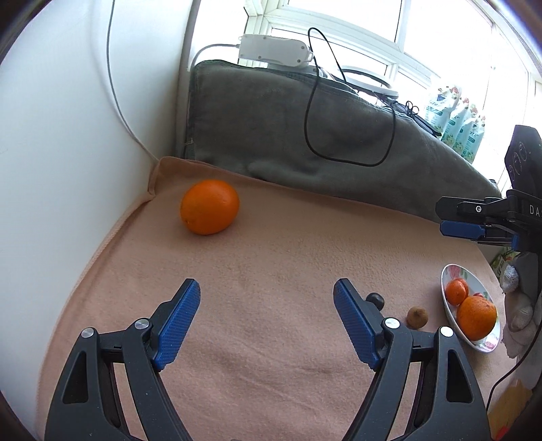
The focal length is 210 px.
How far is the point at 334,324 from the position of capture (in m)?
0.187

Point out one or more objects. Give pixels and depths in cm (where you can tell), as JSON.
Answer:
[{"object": "small brown fruit", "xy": [417, 317], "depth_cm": 18.0}, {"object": "lone orange", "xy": [209, 207], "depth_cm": 22.7}, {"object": "plate", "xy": [450, 313]}]

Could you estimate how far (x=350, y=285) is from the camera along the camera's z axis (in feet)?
0.340

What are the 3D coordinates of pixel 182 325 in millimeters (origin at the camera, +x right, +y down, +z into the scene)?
(-40, 47, 85)

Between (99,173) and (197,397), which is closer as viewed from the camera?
(197,397)

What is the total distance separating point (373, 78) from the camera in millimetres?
550

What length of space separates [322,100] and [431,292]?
334 millimetres

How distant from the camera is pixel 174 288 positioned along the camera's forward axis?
0.181m

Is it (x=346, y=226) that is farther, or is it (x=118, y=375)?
(x=346, y=226)

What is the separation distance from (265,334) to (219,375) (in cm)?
5.6

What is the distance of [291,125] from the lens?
29.3 centimetres

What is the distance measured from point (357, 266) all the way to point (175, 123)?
0.363 metres

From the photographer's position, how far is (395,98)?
45.2cm

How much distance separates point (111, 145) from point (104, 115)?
0.038m

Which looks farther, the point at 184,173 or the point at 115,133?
the point at 184,173

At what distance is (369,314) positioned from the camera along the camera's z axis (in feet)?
0.256

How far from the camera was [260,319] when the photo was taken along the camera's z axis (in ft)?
0.580

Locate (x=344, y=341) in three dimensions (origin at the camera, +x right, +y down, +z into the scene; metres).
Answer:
(0.076, 0.113, 0.171)
